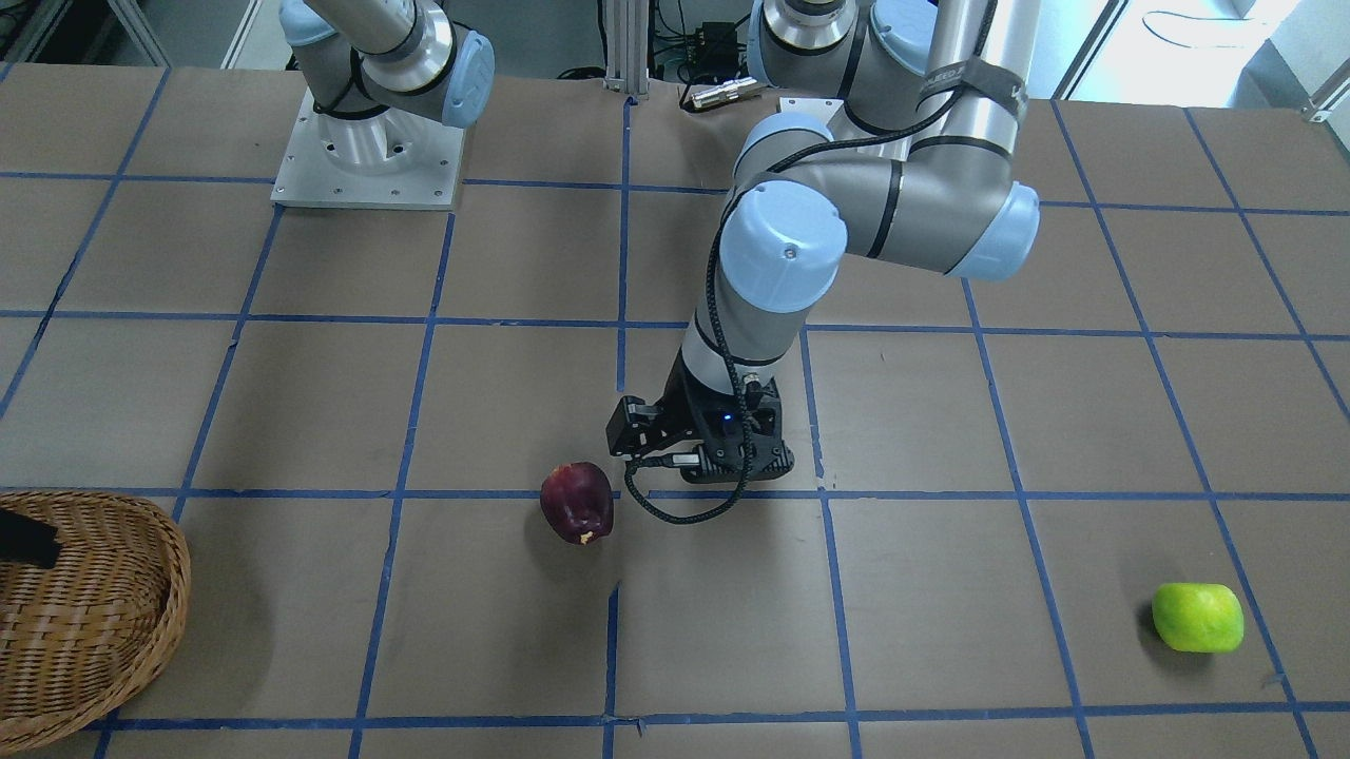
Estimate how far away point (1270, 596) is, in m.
0.828
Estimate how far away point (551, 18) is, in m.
2.334
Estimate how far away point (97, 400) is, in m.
0.879
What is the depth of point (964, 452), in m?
0.900
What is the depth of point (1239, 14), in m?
2.661
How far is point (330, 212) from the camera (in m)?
1.043
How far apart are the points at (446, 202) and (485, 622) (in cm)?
59.4
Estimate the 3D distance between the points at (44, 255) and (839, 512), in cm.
109.2
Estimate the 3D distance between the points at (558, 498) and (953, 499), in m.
0.462
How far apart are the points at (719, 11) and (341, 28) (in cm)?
187.8
